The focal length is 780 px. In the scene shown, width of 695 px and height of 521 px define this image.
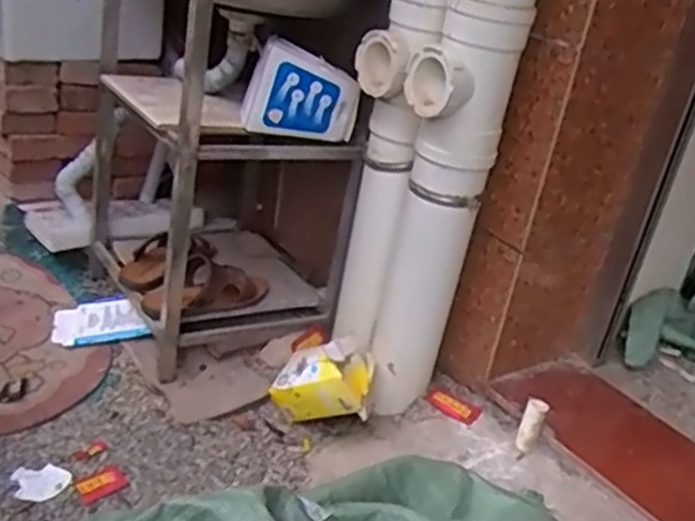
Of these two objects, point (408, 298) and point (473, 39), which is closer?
point (473, 39)

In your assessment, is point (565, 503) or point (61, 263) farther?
point (61, 263)

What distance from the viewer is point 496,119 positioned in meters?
1.082

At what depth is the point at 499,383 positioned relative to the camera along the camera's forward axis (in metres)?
1.286

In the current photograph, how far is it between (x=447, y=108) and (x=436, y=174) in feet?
0.399

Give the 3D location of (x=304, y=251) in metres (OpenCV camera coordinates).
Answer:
(-0.095, -0.019, 1.736)

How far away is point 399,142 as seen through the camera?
1.175 meters

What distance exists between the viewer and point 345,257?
1.345 metres

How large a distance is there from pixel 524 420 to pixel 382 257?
0.337m

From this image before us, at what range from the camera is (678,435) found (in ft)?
4.084

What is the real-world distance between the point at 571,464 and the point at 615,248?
0.374 meters

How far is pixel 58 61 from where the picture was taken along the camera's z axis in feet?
4.916

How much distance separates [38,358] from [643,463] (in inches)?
40.24

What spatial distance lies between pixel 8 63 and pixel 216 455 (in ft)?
2.771

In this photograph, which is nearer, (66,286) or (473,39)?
(473,39)

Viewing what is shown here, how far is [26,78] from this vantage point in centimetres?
147.1

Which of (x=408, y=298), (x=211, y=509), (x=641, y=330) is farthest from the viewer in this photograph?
(x=641, y=330)

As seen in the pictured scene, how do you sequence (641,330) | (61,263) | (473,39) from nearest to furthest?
(473,39), (641,330), (61,263)

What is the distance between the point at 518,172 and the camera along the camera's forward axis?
114.6 centimetres

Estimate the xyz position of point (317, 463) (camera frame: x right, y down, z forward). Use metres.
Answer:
(-0.047, 0.320, 1.215)

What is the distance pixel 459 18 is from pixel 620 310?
61.0 cm

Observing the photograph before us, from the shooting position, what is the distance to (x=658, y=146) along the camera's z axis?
1.226 m

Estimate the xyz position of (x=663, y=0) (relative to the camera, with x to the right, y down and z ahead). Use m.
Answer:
(0.433, -0.356, 1.090)
